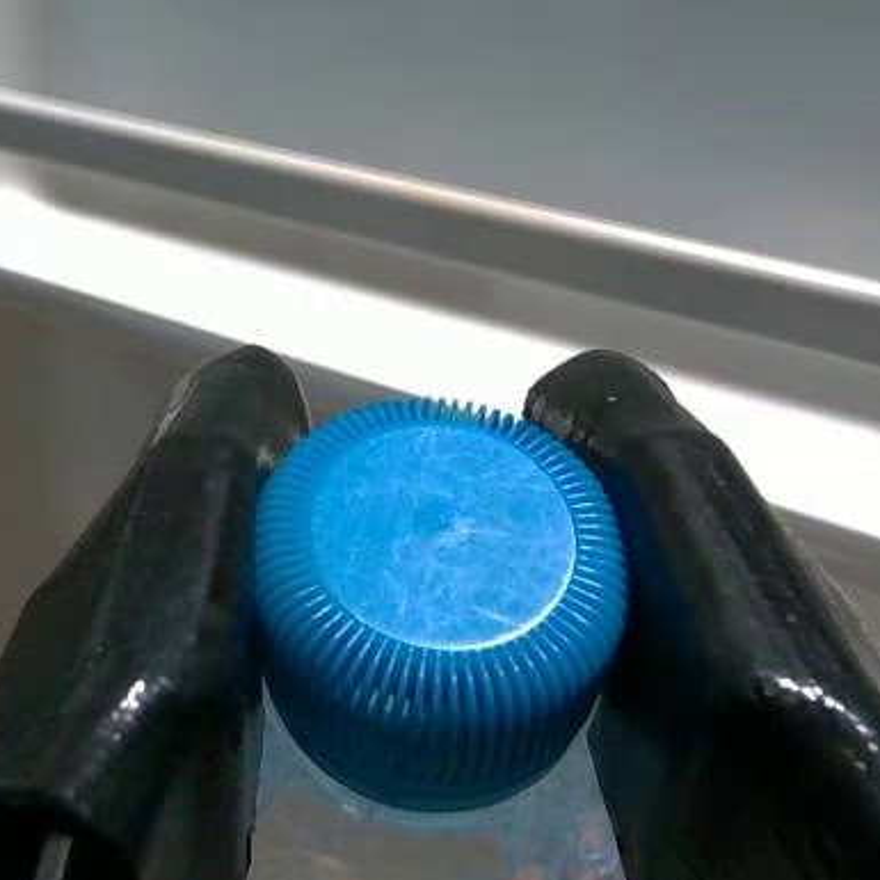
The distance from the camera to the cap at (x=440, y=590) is 6.7 cm.
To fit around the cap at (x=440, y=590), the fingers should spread 2.7 cm.
